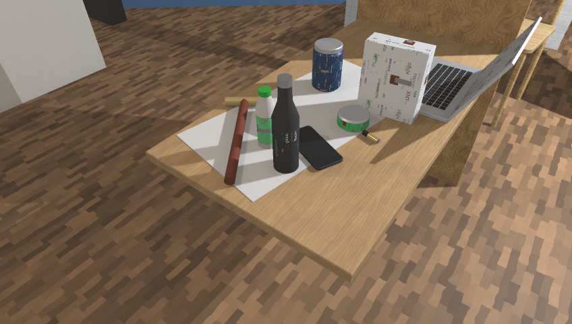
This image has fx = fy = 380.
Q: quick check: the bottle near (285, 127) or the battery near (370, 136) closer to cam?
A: The bottle.
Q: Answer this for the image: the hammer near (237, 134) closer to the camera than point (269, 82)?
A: Yes.
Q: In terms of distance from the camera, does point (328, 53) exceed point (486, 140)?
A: No.
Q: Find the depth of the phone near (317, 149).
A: Around 92.0 cm.
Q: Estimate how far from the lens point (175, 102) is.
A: Around 232.4 cm.
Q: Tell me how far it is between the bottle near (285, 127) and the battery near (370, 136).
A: Around 27.4 cm.
